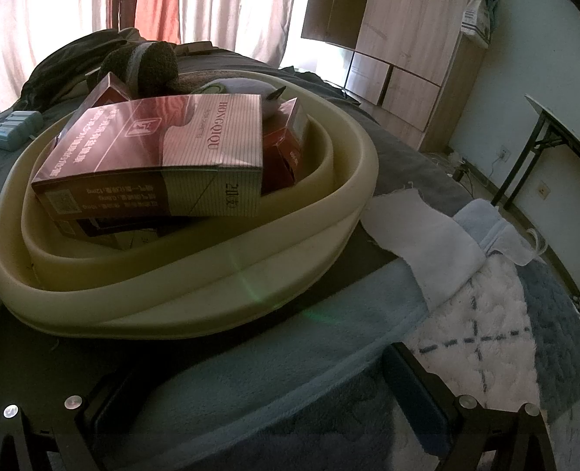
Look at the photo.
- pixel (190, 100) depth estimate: 4 in.
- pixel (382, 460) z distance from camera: 3 in.
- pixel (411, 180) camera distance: 9 in.
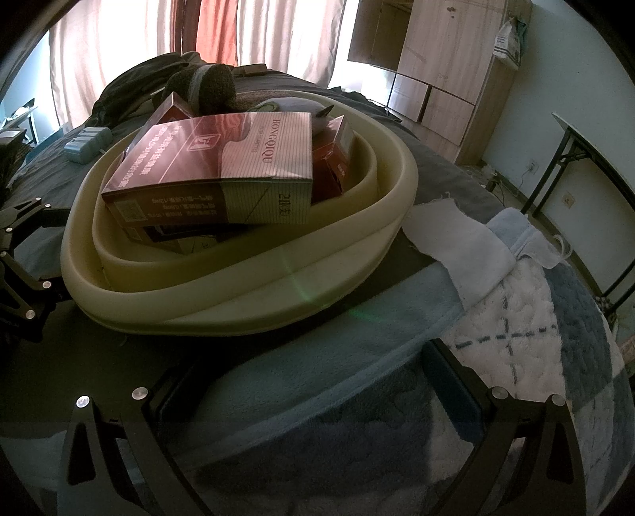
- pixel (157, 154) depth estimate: 3 in.
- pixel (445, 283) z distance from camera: 5 in.
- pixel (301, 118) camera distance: 4 in.
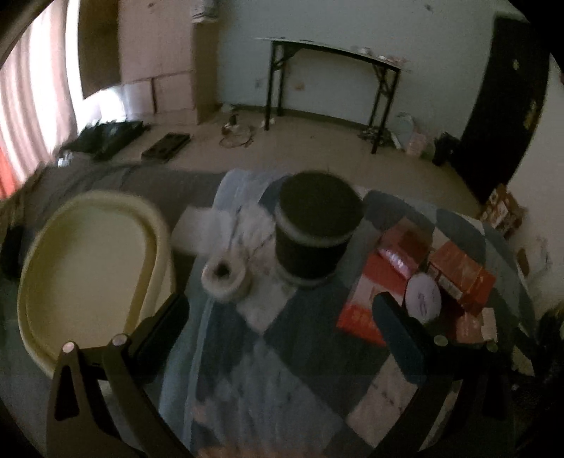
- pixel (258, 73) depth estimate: 61 in.
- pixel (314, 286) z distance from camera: 9 in.
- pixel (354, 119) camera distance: 69 in.
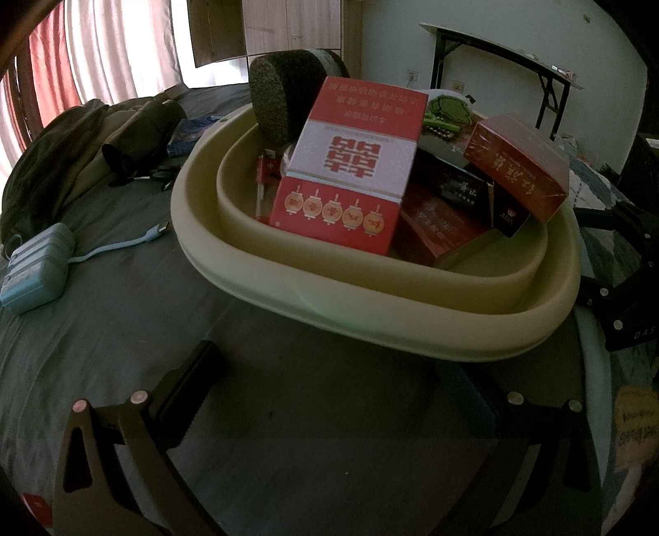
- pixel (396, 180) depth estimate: 4 in.
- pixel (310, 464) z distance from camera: 3 in.
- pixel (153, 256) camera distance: 6 in.
